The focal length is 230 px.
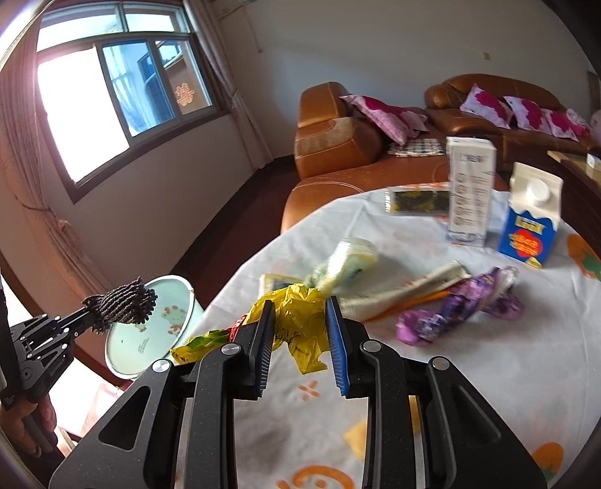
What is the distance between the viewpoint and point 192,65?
5.394 ft

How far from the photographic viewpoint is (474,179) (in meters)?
0.192

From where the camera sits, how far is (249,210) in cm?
205.8

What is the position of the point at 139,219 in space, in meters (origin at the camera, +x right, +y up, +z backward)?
(-0.972, 0.166, -1.184)

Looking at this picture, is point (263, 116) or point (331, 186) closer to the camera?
point (331, 186)

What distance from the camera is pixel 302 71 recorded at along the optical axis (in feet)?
6.506

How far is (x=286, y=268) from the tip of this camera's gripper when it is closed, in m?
0.176

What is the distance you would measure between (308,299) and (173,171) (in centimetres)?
171.4

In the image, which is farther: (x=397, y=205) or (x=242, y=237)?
(x=242, y=237)

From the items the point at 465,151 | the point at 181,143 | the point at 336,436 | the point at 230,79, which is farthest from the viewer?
the point at 230,79

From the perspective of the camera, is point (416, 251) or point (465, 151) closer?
point (465, 151)

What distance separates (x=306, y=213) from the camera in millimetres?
900

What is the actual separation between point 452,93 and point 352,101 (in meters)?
1.305

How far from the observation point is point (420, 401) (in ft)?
0.182

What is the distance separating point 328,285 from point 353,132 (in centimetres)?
107.3

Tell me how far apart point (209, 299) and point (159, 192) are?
0.794 metres

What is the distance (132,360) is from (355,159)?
46.35 inches

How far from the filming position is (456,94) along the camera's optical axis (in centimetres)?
144.4

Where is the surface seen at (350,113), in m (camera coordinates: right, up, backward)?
(0.320, 0.807, -1.214)

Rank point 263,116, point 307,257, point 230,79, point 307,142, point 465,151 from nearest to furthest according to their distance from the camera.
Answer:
point 465,151
point 307,257
point 307,142
point 230,79
point 263,116

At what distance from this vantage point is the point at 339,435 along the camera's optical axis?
0.136 metres

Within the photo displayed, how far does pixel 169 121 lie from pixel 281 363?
193.9 centimetres

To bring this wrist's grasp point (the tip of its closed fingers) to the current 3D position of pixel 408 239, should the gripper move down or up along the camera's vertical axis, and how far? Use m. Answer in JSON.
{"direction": "up", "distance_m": 0.046}

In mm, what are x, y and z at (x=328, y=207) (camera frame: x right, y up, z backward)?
(53, 67, -387)

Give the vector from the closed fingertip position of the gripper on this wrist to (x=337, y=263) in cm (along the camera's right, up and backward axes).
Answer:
(3.9, 2.0, -10.3)

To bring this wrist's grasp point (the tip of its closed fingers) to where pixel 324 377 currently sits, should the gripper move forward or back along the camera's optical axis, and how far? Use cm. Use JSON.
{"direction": "forward", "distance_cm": 5.4}

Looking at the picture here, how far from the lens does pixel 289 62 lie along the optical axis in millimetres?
1930
